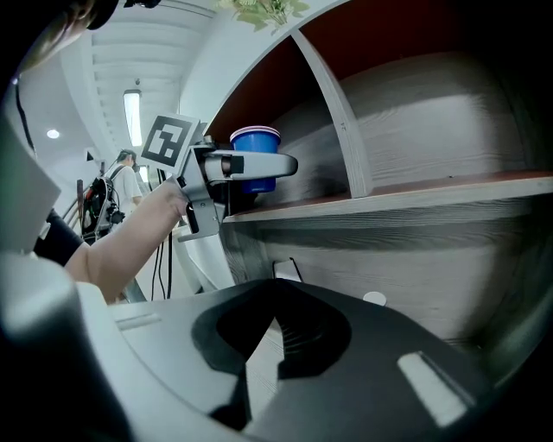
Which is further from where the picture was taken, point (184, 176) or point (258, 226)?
point (258, 226)

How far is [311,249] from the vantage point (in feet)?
0.97

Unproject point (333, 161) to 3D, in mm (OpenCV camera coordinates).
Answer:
(103, -105, 217)

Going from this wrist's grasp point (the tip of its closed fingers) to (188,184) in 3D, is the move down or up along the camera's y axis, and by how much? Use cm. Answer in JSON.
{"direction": "up", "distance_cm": 9.0}

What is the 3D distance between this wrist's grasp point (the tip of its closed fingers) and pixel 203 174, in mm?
134

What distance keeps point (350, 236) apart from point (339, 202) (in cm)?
15.7

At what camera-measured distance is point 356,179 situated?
0.303ft

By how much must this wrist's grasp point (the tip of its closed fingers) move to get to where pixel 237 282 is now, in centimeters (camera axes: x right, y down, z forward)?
(-10.6, 12.8, 22.9)

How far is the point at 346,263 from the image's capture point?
0.806 ft

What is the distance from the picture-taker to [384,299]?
0.653 feet

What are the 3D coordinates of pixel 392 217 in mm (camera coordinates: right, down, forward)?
(178, -1, 164)

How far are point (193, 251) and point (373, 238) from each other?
1767 mm

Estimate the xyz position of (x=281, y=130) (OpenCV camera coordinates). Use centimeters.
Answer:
(0.9, -20.4, 27.2)

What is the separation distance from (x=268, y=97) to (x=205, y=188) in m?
0.21

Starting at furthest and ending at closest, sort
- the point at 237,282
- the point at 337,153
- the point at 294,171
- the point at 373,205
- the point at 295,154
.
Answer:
the point at 237,282, the point at 295,154, the point at 337,153, the point at 294,171, the point at 373,205

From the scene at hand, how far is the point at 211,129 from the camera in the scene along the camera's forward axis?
0.25m

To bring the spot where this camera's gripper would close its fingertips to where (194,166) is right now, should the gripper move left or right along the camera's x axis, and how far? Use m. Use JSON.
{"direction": "left", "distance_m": 0.080}

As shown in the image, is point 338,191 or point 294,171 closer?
point 294,171

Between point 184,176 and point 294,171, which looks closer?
point 184,176

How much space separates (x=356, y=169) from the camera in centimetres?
9.1

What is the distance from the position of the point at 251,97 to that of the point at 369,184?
24.0 centimetres

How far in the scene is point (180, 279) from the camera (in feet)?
2.18

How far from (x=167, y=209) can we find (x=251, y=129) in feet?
0.52

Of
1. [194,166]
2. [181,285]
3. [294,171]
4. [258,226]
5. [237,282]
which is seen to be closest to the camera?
[194,166]

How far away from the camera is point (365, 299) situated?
0.747ft

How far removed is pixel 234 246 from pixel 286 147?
0.28 metres

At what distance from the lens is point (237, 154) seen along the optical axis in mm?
134
